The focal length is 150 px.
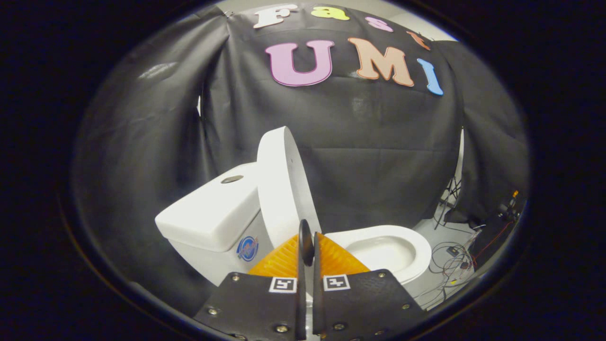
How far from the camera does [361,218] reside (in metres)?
0.788

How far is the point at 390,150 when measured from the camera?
67.0 centimetres

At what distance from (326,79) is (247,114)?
396 mm

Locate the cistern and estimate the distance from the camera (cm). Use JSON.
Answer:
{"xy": [213, 213], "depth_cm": 14.5}

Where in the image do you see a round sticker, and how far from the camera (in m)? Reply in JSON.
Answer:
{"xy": [246, 248], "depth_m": 0.160}

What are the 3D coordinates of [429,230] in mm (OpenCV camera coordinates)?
(968, 491, 867)

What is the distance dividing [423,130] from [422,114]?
0.345 ft

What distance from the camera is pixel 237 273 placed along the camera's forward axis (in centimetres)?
6.5

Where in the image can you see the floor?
(441, 227)

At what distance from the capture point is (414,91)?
1.835 ft

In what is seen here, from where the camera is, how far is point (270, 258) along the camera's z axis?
0.095 m

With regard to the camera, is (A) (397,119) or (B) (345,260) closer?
(B) (345,260)

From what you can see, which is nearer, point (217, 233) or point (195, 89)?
point (217, 233)

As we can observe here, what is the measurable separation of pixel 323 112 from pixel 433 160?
695mm

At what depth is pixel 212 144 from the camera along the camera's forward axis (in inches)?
19.18

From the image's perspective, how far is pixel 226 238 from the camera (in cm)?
12.9

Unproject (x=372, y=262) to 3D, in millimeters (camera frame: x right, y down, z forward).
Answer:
(226, 337, 422)

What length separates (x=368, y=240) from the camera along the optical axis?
1.550 ft

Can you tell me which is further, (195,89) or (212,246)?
(195,89)

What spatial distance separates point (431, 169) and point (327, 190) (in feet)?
2.071
